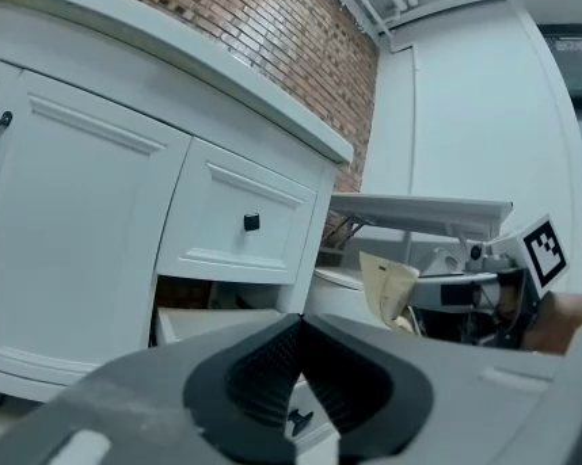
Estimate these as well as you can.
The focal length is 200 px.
The camera's distance to point <402, 41> is greater than its distance to point <122, 65> by 93.4 cm.
Point <403, 179> is at a depth of 110.0 cm.
The photo places point <261, 193> at a depth of 37.5 cm.
From where the picture was taken, point <144, 96> is about 22.2 cm away.
The depth of point <391, 182> is 115.3 cm.
The range from the camera to point <209, 46> is 22.7 cm.
The distance separating point <122, 65> and point <402, 41> is roughly 198.1 cm.
